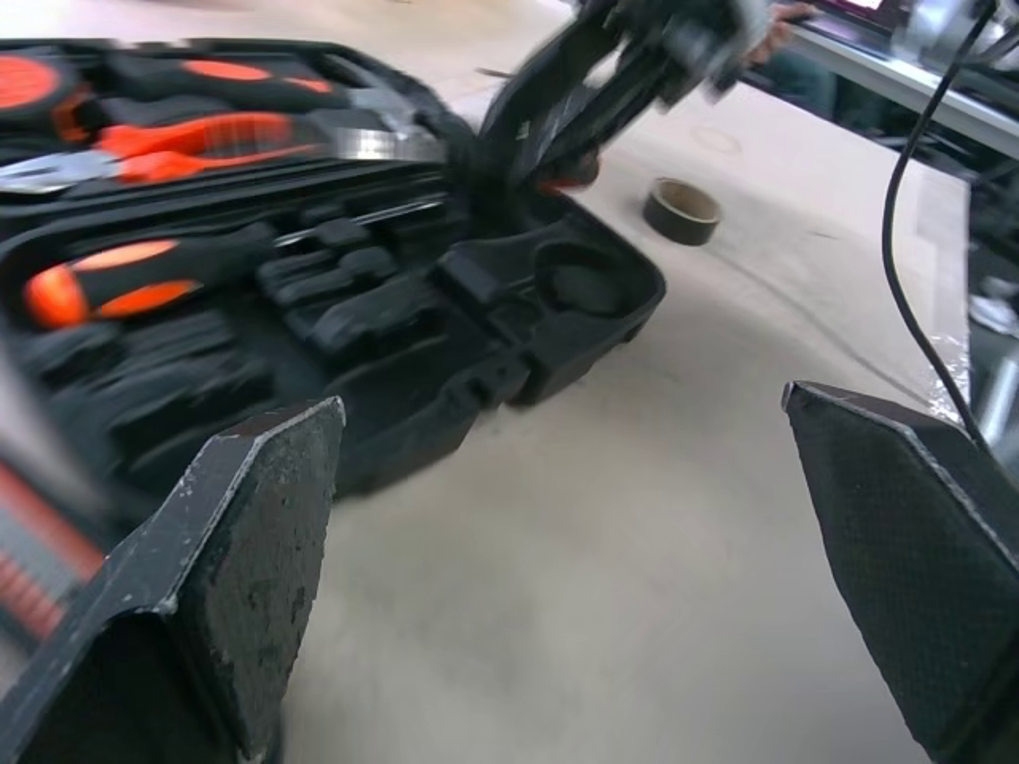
From end to end, how long is the screwdriver at pixel (132,279)?
[A] 0.057 meters
[B] 0.102 meters

[B]

